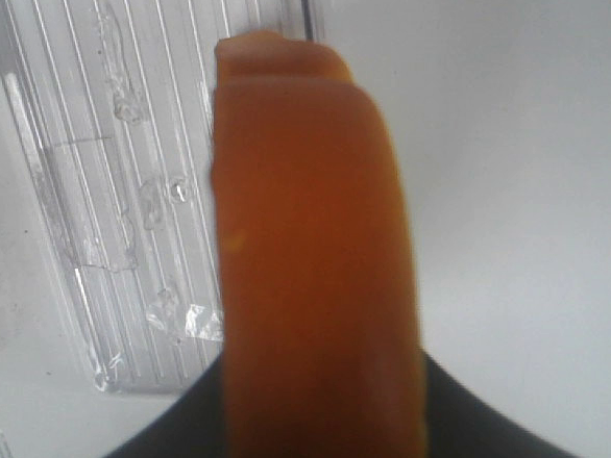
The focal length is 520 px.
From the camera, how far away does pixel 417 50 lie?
0.164 meters

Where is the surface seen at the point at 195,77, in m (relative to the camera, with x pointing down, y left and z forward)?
(-0.053, 0.038, 0.181)

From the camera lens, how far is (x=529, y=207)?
0.576ft

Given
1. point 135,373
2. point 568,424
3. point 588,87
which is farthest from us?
point 135,373

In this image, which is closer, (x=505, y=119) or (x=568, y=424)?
(x=505, y=119)

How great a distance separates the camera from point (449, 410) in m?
0.075

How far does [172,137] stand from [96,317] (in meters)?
0.091

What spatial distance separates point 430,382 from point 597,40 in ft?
0.411

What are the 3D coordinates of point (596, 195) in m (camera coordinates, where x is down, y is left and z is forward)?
(-0.011, -0.094, 0.170)

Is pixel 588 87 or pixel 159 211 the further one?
pixel 159 211

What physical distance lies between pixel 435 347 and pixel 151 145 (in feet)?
0.432

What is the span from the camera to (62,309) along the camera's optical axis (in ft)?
0.759

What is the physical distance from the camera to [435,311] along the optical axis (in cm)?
19.7

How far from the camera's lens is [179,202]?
0.200 metres

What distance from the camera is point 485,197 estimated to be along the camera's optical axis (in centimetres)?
17.7

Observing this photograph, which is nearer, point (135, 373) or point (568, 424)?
point (568, 424)

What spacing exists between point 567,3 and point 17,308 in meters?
0.244

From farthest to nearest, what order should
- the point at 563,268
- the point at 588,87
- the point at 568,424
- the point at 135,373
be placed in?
1. the point at 135,373
2. the point at 568,424
3. the point at 563,268
4. the point at 588,87

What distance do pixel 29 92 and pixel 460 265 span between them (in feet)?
0.560

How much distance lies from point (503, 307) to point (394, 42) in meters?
0.102

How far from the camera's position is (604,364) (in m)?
0.191

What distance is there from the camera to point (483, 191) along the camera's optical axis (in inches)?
6.94

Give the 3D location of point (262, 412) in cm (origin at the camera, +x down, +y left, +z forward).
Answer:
(2.3, 0.5, 6.6)
